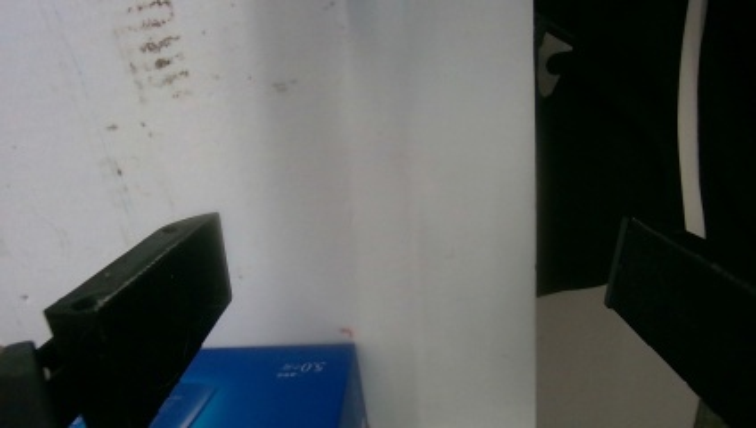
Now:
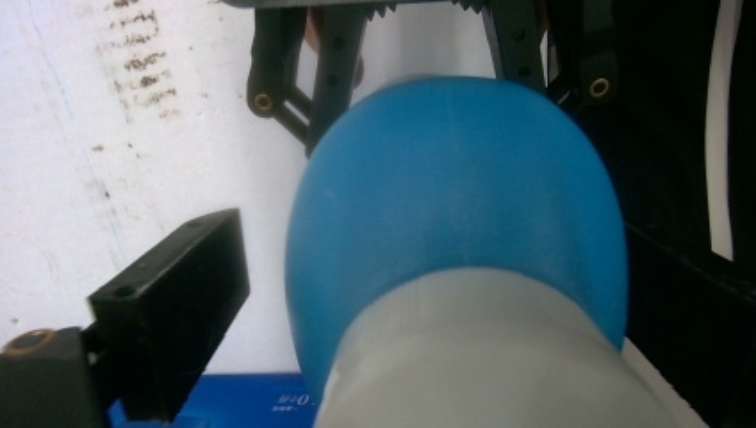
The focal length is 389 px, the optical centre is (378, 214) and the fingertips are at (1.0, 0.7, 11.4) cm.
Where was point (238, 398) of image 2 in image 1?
[241, 368]
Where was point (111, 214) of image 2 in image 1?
[123, 191]
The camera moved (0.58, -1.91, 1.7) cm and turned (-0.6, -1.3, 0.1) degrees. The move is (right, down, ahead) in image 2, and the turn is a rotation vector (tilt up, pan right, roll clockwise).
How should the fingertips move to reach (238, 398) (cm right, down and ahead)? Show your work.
Same point in image 1: (241, 368)
Lens distortion: small
With the camera's turn undone = (241, 368) rotated by (0.6, 1.3, -0.1) degrees = (252, 362)
Disparity in y = 362 − 398 = -36 px
Pixels from centre = 362 − 214 = 148 px
Depth = (focal length × move down − pixels from centre × move ahead) ÷ disparity = (389 × (-1.91) − 148 × 1.7) ÷ (-36) = (-742.99 − 251.6) ÷ (-36) = -994.59 ÷ (-36) = 27.6 cm
Right of the camera ≈ -10.1 cm
Down from the camera ≈ 13.2 cm
From the fingertips = (right, down, depth) − fingertips = (-10.1, 13.2, 27.6) − (1.0, 0.7, 11.4) = (-11.1, 12.5, 16.2) cm
Is that point where the fingertips would close? no
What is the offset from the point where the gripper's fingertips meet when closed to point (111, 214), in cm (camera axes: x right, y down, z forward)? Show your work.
Same point in image 1: (123, 191)
Lens distortion: small
With the camera's turn undone = (123, 191) rotated by (0.6, 1.3, -0.1) degrees = (135, 188)
Disparity in y = 188 − 214 = -26 px
Pixels from centre = 188 − 214 = -26 px
Depth = (focal length × move down − pixels from centre × move ahead) ÷ disparity = (389 × (-1.91) − (-26) × 1.7) ÷ (-26) = (-742.99 − (-44.2)) ÷ (-26) = -698.79 ÷ (-26) = 26.9 cm
Right of the camera ≈ -18.7 cm
Down from the camera ≈ 0.0 cm
From the fingertips = (right, down, depth) − fingertips = (-18.7, 0.0, 26.9) − (1.0, 0.7, 11.4) = (-19.7, -0.7, 15.5) cm
Is that point where the fingertips would close? no
